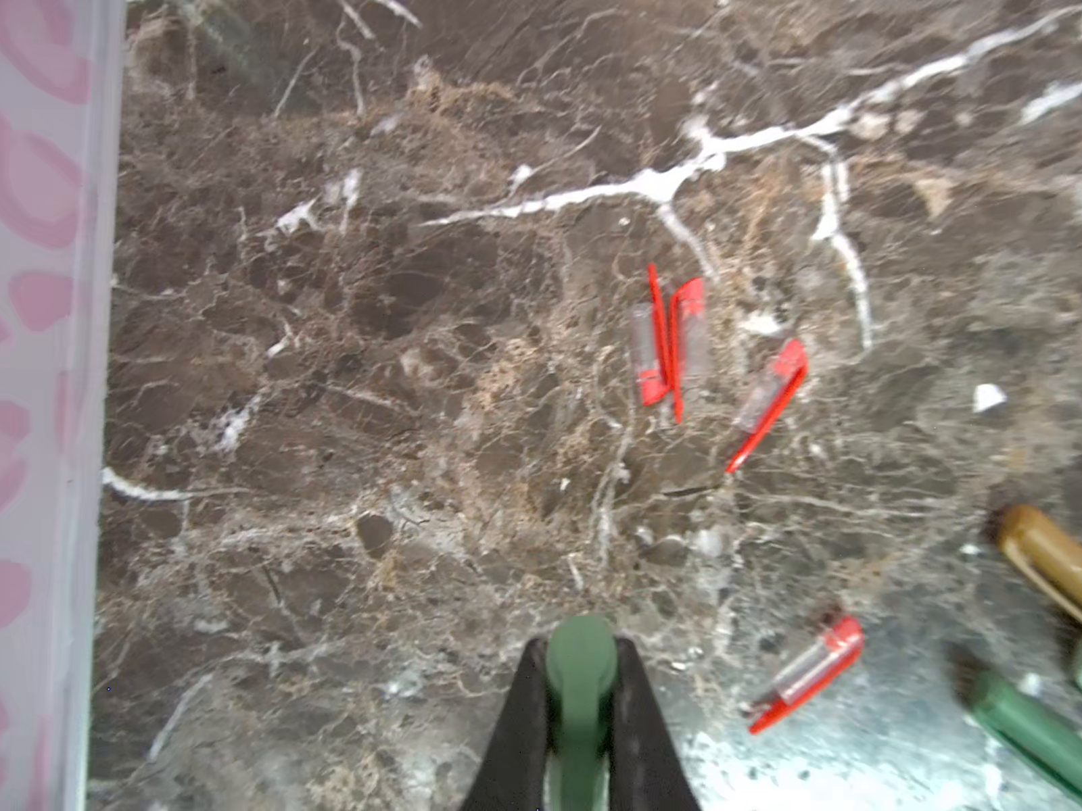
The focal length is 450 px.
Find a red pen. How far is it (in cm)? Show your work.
Position in the image: (799, 682)
Edge pixels: (760, 714), (861, 628)
Span in pixels = sqrt((861 - 760)^2 + (714 - 628)^2) = 133 px
Real span: about 4.6 cm
Distance from the camera = focal length * real span / span in pixels = 450 * 4.6 / 133 = 15.6 cm
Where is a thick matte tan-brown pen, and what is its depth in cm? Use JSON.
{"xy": [1051, 559], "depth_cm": 14.8}
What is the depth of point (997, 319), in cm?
16.7
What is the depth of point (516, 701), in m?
0.075
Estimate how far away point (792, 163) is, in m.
0.181
